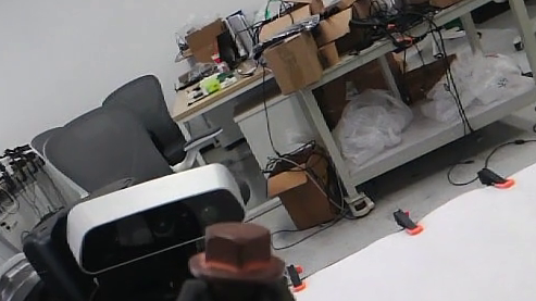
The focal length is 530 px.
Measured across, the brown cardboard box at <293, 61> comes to 19.5 centimetres.
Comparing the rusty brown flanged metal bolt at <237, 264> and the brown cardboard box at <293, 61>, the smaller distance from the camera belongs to the rusty brown flanged metal bolt.
